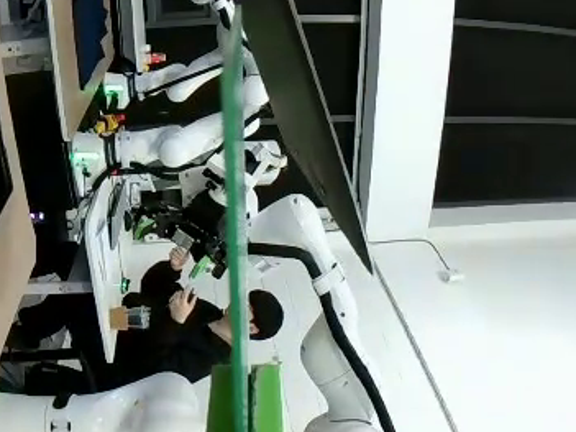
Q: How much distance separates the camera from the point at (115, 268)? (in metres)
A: Its depth is about 2.322 m.
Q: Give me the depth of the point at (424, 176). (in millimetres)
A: Around 5243 mm.
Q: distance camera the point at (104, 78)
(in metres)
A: Looks like 2.473 m.
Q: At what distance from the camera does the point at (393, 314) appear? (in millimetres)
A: Around 4431 mm.
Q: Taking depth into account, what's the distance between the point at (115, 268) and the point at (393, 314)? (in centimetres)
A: Estimated: 264.0 cm.
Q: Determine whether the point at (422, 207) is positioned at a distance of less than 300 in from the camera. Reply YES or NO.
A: YES
